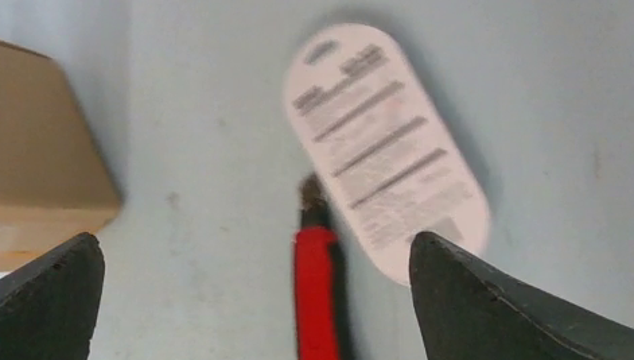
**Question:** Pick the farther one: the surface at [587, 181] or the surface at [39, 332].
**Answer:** The surface at [587, 181].

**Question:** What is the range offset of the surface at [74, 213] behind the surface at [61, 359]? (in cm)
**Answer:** 30 centimetres.

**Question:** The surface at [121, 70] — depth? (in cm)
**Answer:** 48 centimetres.

